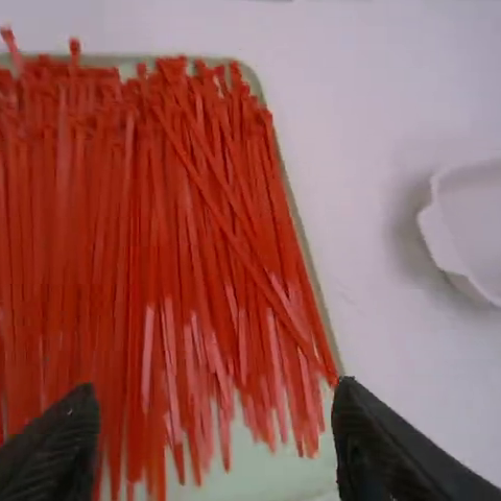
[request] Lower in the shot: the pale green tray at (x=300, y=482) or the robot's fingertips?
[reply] In the shot, the pale green tray at (x=300, y=482) appears lower than the robot's fingertips.
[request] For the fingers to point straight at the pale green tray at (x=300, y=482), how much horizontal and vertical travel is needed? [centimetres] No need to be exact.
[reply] 6cm right and 19cm down.
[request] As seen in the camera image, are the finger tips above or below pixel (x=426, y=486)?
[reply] In the camera image, the finger tips are above pixel (x=426, y=486).
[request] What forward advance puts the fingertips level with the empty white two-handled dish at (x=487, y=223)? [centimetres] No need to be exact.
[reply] It's 30cm.
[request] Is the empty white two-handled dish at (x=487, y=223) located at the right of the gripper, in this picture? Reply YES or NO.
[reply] YES
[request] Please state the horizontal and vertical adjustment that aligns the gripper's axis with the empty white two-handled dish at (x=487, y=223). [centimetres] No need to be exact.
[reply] The gripper should go 27cm right and 8cm down.
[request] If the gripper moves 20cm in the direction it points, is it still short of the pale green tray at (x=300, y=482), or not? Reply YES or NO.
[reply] NO
